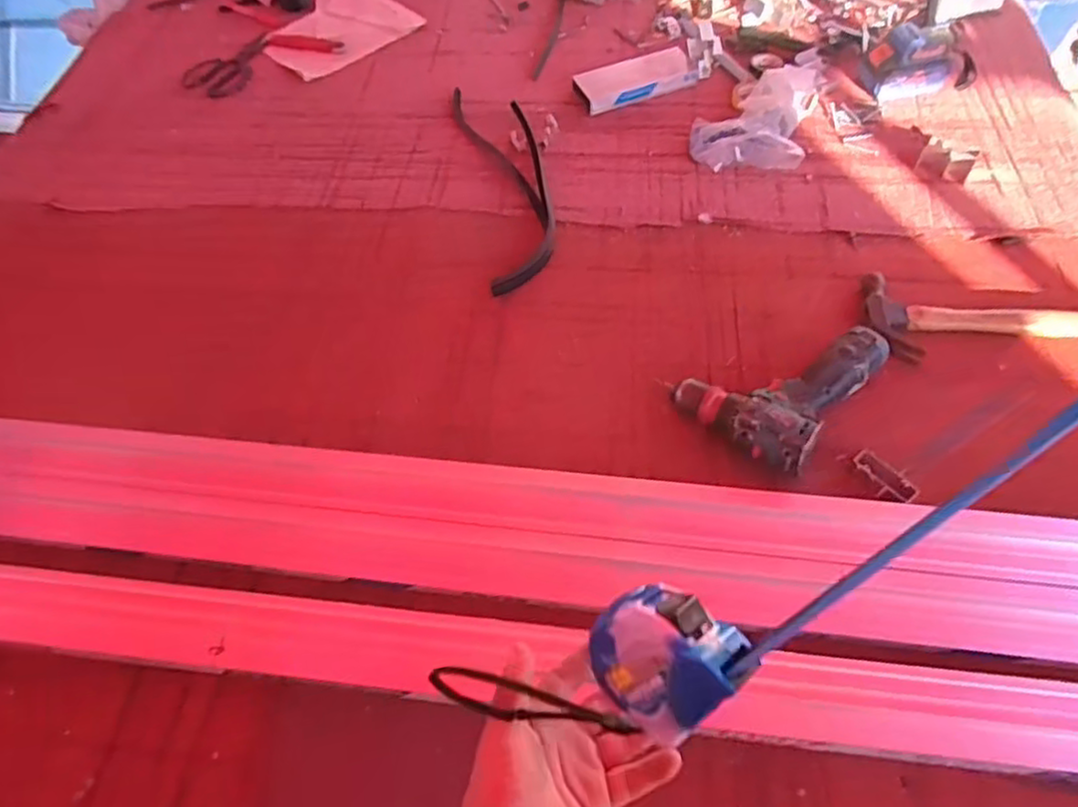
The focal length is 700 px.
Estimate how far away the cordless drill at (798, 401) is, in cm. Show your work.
Edge pixels: (676, 409), (889, 343)
Real size ≈ 24.5 cm
Size in the image = √((889 − 676)² + (409 − 343)²) = 223 px
Distance = focal length × real size / size in the image = 700 × 24.5 / 223 = 76.9 cm
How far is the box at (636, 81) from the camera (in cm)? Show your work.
Edge pixels: (583, 99), (696, 64)
Real size ≈ 18.6 cm
Size in the image = √((696 − 583)² + (99 − 64)²) = 118 px
Distance = focal length × real size / size in the image = 700 × 18.6 / 118 = 110.3 cm
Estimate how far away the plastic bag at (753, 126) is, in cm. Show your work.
Edge pixels: (691, 158), (821, 65)
Real size ≈ 23.6 cm
Size in the image = √((821 − 691)² + (158 − 65)²) = 160 px
Distance = focal length × real size / size in the image = 700 × 23.6 / 160 = 103.2 cm
